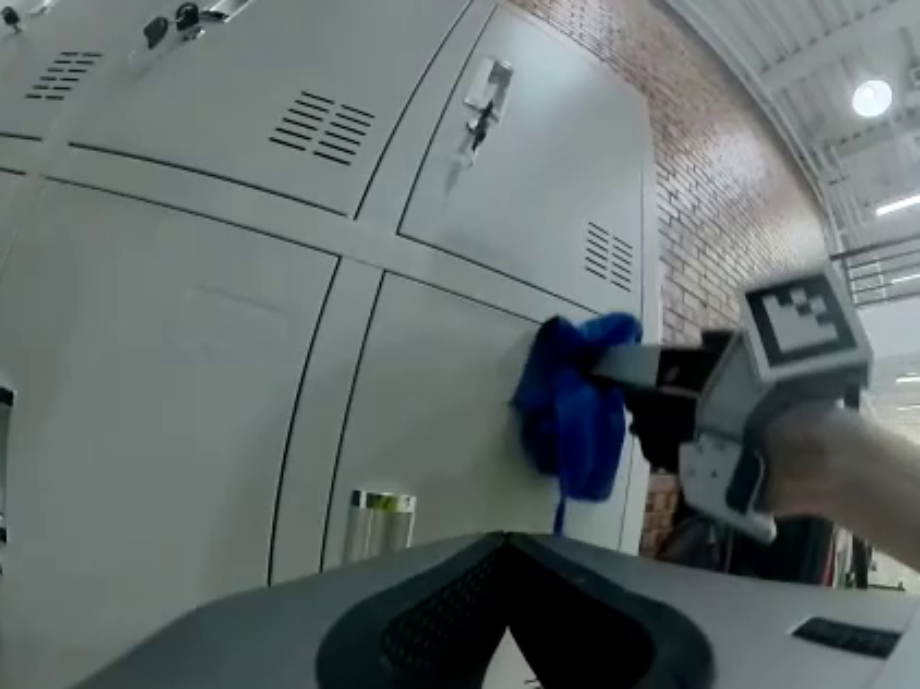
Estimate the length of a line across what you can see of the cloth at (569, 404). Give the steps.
True size ≈ 12.5 cm
Endpoints: (558, 488), (582, 320)
Apparent size = √((582 - 558)² + (488 - 320)²) = 170 px
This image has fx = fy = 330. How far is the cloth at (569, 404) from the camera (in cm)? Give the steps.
Depth = focal length · true size / apparent size = 330 · 12.5 / 170 = 24.3 cm
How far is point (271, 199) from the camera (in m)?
0.18
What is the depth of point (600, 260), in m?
0.32
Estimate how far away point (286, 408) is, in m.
0.17
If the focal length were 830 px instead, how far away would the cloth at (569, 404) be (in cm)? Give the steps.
Depth = focal length · true size / apparent size = 830 · 12.5 / 170 = 61.0 cm
